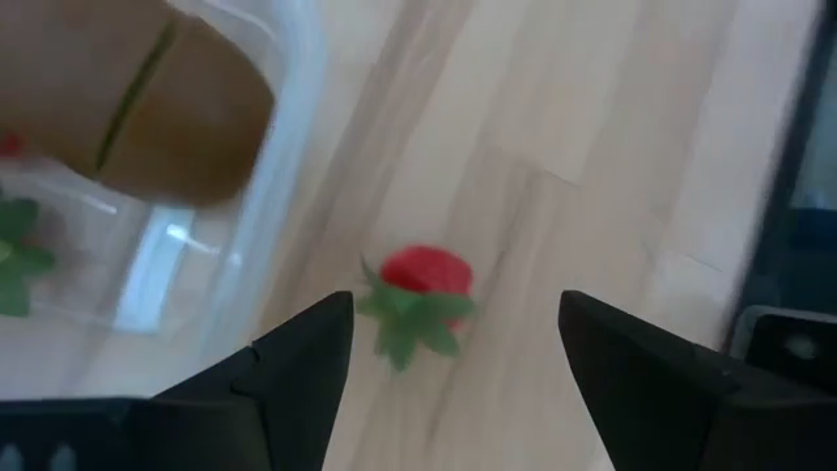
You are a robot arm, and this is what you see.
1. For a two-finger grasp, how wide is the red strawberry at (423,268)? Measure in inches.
Looks like 0.7 inches.
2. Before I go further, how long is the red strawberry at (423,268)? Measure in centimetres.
3.3 centimetres, roughly.
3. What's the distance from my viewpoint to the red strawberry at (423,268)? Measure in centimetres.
It's about 15.1 centimetres away.
